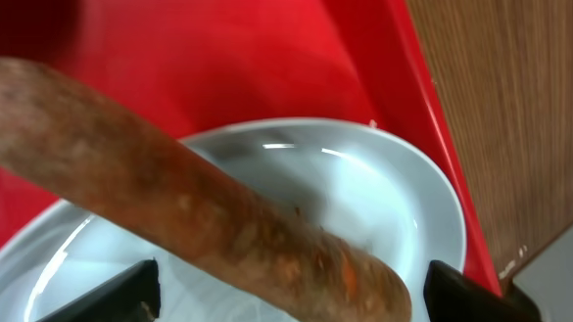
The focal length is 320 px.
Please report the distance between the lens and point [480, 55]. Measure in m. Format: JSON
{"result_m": 0.127}
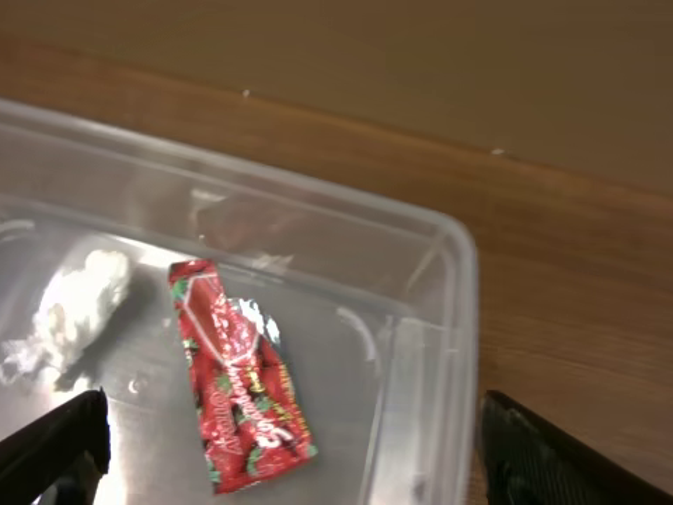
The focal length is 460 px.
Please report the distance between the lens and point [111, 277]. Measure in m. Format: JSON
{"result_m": 0.268}
